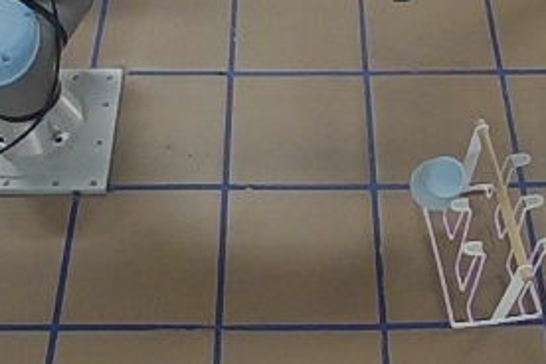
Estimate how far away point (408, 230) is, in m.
1.140
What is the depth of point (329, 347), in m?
1.048
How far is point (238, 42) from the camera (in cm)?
133.6
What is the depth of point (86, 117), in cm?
121.1
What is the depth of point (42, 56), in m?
1.064
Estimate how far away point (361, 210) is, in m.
1.155
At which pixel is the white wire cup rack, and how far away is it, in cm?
(487, 264), 111.1 cm
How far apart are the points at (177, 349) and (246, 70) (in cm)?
52.7
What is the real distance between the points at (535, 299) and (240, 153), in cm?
51.8
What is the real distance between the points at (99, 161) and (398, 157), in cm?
49.0
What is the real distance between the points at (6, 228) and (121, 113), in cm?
26.9
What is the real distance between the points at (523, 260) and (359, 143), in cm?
39.9
